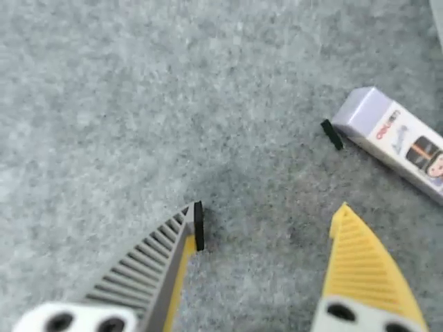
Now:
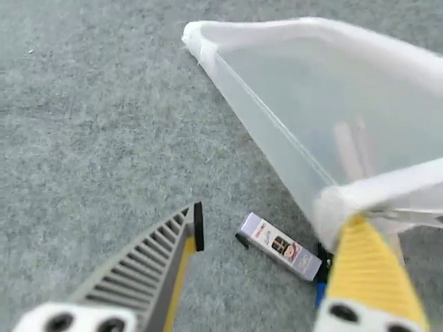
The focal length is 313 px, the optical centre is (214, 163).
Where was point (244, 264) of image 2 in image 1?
[331, 175]
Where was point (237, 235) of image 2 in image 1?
[325, 125]
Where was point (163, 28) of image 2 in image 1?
out of view
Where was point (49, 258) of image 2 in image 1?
out of view
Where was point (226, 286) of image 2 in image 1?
[295, 209]
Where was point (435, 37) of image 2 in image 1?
out of view
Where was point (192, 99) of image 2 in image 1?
out of view
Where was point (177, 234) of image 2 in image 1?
on the gripper
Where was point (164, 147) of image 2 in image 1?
out of view
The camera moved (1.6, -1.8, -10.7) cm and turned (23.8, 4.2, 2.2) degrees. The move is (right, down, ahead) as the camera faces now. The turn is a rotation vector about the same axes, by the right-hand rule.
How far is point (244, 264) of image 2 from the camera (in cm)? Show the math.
In image 1: (331, 175)
Lens distortion: small
Corrected for the turn = (331, 175) rotated by (-23.8, -4.2, -2.2) degrees = (319, 309)
Shift in x = 319 - 244 = 75 px
Pixels from centre = 319 - 214 = 105 px
Depth = (focal length * move right - pixels from centre * move ahead) / shift = (313 * 1.6 - 105 * (-10.7)) / 75 = (500.8 - (-1123.5)) / 75 = 1624.3 / 75 = 21.7 cm
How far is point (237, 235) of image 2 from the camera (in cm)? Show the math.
In image 1: (325, 125)
Lens distortion: small
Corrected for the turn = (325, 125) rotated by (-23.8, -4.2, -2.2) degrees = (304, 253)
Shift in x = 304 - 237 = 67 px
Pixels from centre = 304 - 214 = 90 px
Depth = (focal length * move right - pixels from centre * move ahead) / shift = (313 * 1.6 - 90 * (-10.7)) / 67 = (500.8 - (-963)) / 67 = 1463.8 / 67 = 21.8 cm
